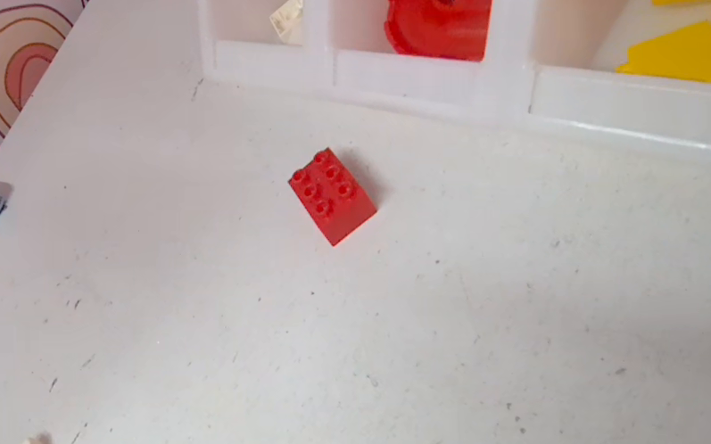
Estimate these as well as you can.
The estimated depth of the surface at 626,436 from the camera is 10.1 inches.
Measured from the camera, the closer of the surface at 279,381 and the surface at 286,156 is the surface at 279,381.
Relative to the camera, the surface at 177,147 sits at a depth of 19.4 inches.
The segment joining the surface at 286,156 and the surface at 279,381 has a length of 6.3 inches.
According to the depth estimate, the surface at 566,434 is 10.4 inches from the camera.
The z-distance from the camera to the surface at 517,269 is 12.3 inches.
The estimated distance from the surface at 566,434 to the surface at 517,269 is 3.0 inches.
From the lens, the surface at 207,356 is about 14.2 inches away.
